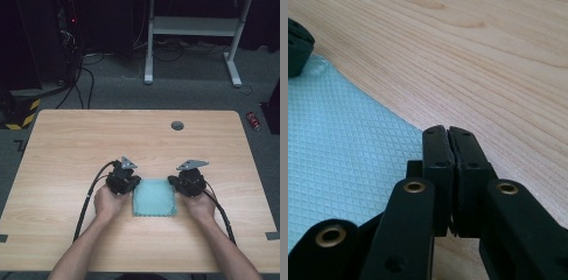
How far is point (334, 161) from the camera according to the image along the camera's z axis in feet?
0.398

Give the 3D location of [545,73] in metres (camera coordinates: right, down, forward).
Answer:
(0.066, -0.037, 0.143)

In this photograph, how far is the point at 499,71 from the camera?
145 millimetres

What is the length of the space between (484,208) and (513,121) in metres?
0.067

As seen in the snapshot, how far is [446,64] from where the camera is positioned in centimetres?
15.0

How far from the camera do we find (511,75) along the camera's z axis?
0.470 ft

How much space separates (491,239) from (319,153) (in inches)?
3.61

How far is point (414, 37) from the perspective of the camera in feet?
0.536

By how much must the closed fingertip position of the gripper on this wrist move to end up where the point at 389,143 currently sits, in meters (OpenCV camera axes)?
(-0.026, -0.004, 0.010)

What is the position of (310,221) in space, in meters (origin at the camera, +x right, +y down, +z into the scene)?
(-0.050, 0.034, 0.107)

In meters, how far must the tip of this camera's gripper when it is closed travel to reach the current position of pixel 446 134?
0.020

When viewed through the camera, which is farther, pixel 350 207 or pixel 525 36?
pixel 525 36

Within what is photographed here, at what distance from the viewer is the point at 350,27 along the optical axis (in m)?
0.172

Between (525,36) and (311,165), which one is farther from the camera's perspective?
(525,36)

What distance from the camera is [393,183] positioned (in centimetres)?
10.7

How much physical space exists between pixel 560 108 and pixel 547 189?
46 millimetres

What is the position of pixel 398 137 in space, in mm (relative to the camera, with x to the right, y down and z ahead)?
(-14, -1, 122)

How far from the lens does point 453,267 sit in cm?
9.7

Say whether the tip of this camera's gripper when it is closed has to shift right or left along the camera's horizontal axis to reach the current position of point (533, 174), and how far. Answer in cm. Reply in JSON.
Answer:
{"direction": "right", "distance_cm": 4.0}

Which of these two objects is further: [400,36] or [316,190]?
[400,36]

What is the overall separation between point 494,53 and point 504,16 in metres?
0.036

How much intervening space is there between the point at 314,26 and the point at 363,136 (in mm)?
101

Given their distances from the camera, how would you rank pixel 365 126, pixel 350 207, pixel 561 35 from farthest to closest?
pixel 561 35, pixel 365 126, pixel 350 207

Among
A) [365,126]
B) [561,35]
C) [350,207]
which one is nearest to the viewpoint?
[350,207]

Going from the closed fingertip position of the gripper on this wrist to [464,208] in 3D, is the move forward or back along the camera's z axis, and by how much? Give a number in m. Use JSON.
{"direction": "back", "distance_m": 0.038}

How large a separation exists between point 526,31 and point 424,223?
0.151 meters

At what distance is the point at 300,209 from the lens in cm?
11.0
